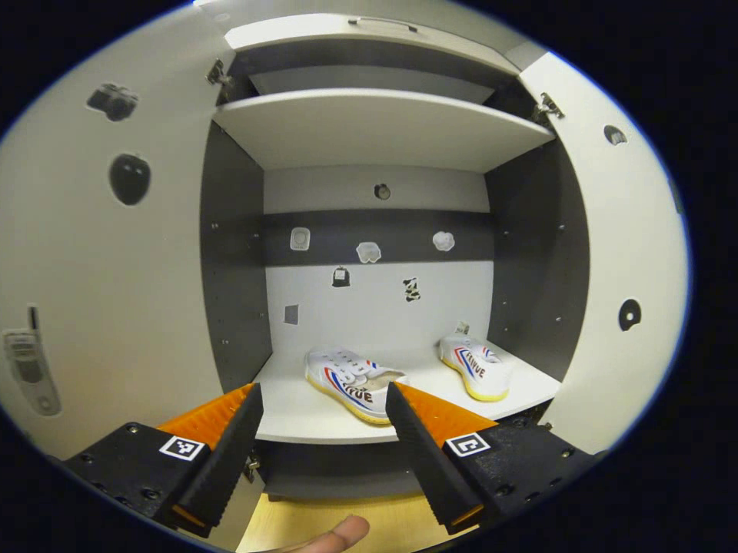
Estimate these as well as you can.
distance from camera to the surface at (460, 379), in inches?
14.0 in

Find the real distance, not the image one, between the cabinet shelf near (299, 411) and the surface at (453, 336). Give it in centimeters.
33.8 cm

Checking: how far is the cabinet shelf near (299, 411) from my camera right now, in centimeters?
26.8 cm

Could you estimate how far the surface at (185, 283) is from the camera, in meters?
0.172 m

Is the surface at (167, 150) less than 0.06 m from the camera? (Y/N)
N

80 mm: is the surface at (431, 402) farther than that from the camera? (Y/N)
Y

